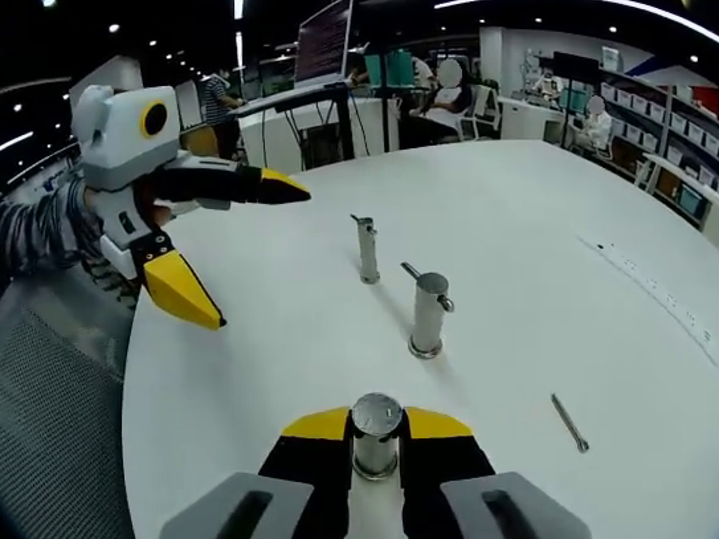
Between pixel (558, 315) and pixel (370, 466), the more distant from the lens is pixel (558, 315).
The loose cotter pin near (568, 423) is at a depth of 131 millimeters.
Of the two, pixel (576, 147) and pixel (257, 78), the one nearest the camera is pixel (576, 147).
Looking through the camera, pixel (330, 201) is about 416 millimeters away.
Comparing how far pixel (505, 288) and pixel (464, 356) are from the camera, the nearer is pixel (464, 356).
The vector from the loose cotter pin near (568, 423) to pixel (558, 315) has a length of 105 millimeters.
